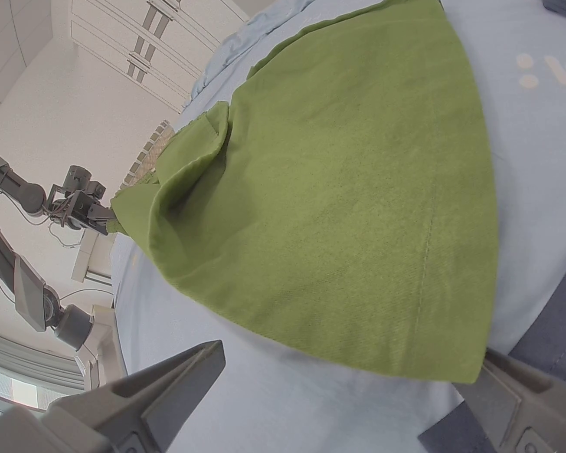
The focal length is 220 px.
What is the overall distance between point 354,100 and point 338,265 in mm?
102

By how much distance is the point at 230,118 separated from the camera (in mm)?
216

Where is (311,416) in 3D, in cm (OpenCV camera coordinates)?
(0.9, 7.8, 7.4)

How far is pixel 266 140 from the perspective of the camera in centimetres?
16.3

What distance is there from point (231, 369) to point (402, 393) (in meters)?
0.097

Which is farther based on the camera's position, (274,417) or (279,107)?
(279,107)

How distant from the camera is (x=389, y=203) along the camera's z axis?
86 millimetres

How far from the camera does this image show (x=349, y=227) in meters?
0.093

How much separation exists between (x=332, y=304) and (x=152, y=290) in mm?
275

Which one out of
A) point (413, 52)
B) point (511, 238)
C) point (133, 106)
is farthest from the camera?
point (133, 106)

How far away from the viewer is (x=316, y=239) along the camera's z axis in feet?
0.327

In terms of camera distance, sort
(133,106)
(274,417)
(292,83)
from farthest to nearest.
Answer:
(133,106)
(292,83)
(274,417)

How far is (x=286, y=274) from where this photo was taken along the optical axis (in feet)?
0.332

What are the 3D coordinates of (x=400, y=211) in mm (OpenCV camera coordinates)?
(47, -6, 81)

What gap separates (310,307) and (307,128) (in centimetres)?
11.0

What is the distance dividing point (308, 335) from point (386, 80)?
5.72 inches

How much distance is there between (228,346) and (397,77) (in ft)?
0.627

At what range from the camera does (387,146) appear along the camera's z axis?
0.097 meters

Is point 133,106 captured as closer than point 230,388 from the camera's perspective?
No

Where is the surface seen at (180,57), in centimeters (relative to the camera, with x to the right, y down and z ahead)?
(-85.6, -130.9, 147.7)

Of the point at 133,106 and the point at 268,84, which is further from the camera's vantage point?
the point at 133,106

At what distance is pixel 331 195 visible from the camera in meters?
0.105

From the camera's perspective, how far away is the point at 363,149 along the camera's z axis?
0.104 meters
